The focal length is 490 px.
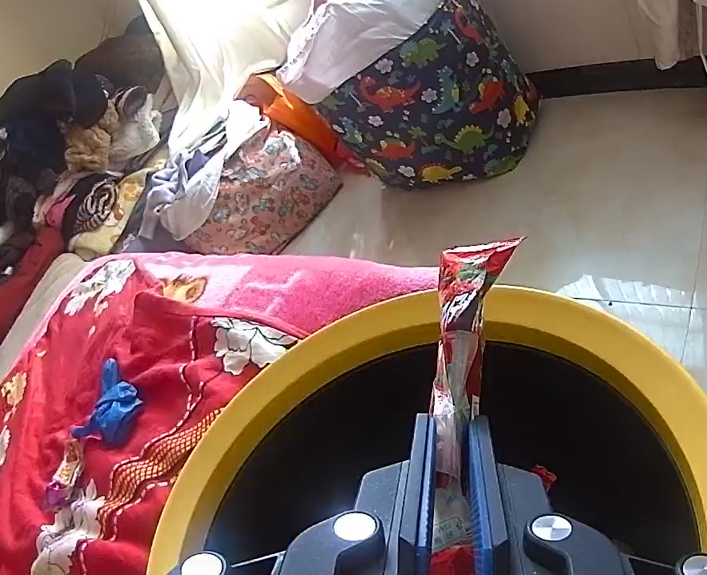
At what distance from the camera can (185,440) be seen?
0.308 metres

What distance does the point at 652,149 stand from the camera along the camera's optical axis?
963mm

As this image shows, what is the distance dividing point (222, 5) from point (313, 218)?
89.7cm

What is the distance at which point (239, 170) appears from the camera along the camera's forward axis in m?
1.457

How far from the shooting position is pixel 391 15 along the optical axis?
3.149 feet

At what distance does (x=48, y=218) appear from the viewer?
5.272 ft

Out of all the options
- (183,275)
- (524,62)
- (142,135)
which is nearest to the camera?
(183,275)

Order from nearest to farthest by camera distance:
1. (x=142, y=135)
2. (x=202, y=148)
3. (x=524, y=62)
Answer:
(x=524, y=62) → (x=202, y=148) → (x=142, y=135)

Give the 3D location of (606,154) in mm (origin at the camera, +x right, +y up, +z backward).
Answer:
(596, 332, -1043)

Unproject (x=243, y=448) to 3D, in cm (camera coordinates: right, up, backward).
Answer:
(-6.3, -8.7, -25.8)

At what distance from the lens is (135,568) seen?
0.257 metres

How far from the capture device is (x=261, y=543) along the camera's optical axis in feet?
0.821

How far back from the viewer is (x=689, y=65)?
94.2 cm

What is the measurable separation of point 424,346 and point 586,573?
0.622 feet

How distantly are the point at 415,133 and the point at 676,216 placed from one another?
0.632 metres

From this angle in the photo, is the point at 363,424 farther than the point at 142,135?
No

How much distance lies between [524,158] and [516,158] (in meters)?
0.033

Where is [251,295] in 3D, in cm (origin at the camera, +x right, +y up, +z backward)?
(-8.5, -0.6, -40.3)

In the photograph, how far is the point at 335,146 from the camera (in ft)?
5.730

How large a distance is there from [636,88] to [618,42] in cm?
14.8

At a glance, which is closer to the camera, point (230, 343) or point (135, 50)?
point (230, 343)

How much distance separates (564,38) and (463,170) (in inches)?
19.30

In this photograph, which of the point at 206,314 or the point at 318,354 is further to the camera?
the point at 206,314
